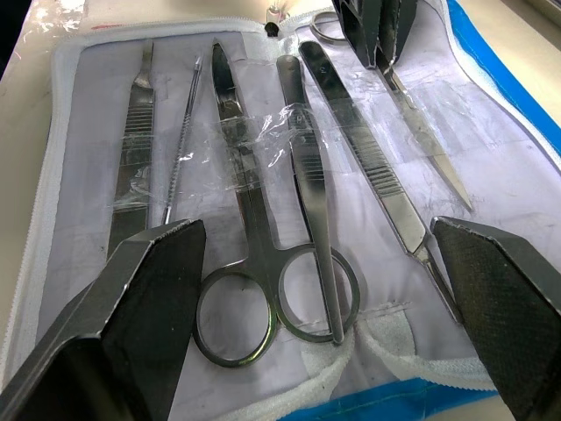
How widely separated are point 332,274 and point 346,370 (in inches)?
0.95

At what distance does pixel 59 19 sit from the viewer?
171mm

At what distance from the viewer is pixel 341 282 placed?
0.10m

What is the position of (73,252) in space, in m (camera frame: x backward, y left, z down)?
(-0.099, 0.059, 0.013)

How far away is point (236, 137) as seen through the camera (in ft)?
0.40

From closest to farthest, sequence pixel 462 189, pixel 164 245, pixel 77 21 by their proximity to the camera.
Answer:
pixel 164 245, pixel 462 189, pixel 77 21

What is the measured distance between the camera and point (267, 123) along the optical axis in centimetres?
12.4

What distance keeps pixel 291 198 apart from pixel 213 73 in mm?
68

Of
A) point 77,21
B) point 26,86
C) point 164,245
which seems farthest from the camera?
point 77,21

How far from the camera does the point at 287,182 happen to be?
0.11 metres

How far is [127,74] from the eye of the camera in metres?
0.14

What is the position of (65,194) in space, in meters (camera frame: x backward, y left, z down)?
(-0.110, 0.068, -0.004)

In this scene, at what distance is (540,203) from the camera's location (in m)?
0.11

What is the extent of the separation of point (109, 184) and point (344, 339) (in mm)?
86

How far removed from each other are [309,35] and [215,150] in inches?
3.07

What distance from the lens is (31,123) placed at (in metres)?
0.13

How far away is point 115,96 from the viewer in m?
0.13

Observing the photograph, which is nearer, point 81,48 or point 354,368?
point 354,368

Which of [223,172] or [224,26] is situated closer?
[223,172]

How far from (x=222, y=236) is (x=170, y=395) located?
4.4cm

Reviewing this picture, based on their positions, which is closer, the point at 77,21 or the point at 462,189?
the point at 462,189

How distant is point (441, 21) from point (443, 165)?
3.07 inches

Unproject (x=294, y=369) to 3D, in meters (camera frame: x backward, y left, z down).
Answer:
(-0.084, -0.004, 0.040)
